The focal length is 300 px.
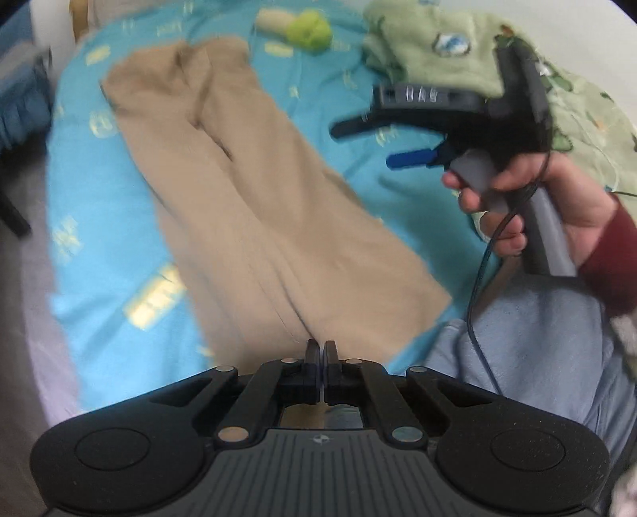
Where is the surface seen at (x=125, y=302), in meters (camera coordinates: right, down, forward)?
(-0.186, 0.028, 0.235)

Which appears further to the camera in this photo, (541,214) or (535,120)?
(541,214)

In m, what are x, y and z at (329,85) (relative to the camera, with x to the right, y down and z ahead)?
(0.014, -0.347, 0.466)

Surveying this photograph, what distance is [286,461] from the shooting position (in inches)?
1.99

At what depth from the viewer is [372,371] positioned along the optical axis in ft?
0.311

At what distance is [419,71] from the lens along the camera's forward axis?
0.418 metres

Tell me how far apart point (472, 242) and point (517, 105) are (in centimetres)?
25.8

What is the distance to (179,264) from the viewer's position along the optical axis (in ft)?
0.862

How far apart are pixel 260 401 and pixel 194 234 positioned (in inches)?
9.35

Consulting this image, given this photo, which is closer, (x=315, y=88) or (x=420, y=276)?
(x=420, y=276)

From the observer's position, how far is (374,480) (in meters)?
0.045

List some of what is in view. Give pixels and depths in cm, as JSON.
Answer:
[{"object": "pale green blanket", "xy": [470, 67], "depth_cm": 37.5}, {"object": "blue bed sheet", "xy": [92, 222], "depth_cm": 26.5}]

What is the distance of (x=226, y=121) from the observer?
1.060ft

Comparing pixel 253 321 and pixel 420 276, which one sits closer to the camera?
pixel 253 321

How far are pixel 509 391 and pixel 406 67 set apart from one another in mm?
549

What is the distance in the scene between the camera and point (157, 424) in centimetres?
5.6

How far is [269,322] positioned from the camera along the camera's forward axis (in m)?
0.255

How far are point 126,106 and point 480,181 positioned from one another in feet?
1.529
